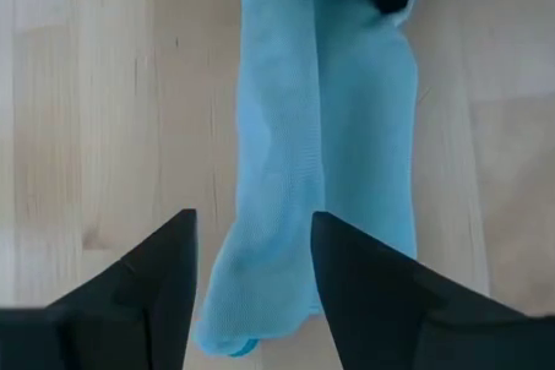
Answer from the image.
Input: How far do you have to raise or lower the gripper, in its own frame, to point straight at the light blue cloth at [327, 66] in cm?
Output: Around 3.7 centimetres up, I think.
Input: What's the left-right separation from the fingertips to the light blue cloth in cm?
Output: That's 3.6 centimetres right.
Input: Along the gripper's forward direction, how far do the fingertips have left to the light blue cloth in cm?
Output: Looks like 7.9 centimetres.
